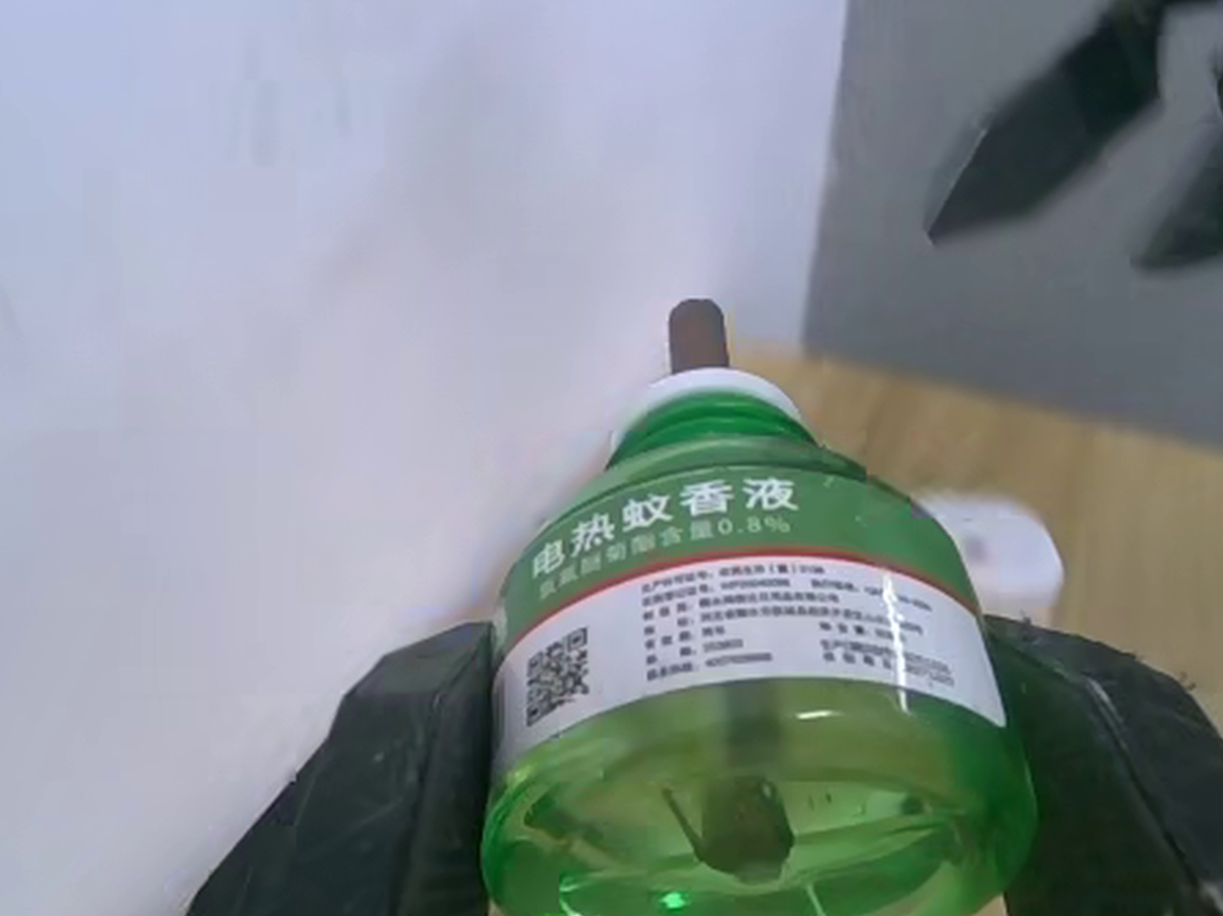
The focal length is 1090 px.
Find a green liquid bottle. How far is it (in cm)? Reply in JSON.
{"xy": [749, 741], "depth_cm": 7.1}
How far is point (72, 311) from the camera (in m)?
0.212
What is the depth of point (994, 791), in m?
0.076
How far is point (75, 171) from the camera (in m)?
0.205
